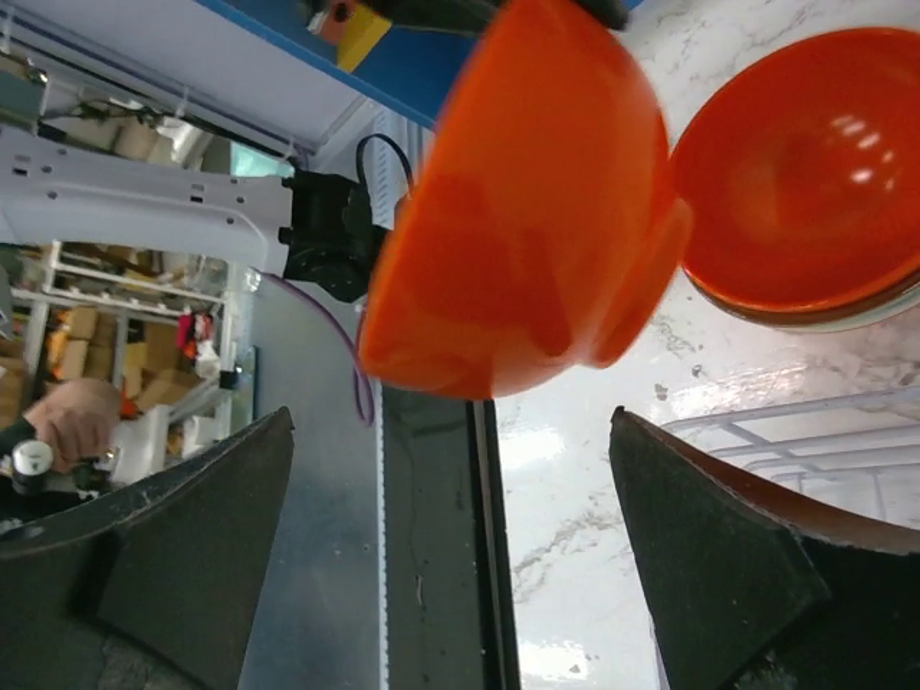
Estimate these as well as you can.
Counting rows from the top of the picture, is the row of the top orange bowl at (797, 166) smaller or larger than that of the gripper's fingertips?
smaller
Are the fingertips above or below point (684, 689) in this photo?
above
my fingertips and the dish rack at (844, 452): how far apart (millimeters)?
218
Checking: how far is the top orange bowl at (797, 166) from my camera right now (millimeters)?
238
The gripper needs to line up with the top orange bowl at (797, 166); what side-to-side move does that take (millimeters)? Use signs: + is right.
148
